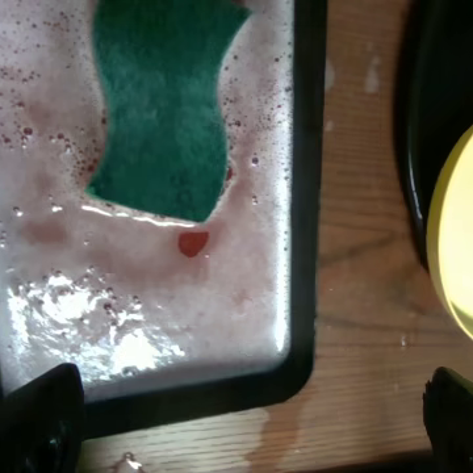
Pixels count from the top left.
> During a left-to-right gripper sweep in the camera's view, is the green sponge reached after or before the gripper's present spot?
before
> Which side, left or right, should the arm veer to deliberately nudge the black tray at 130,413?
left
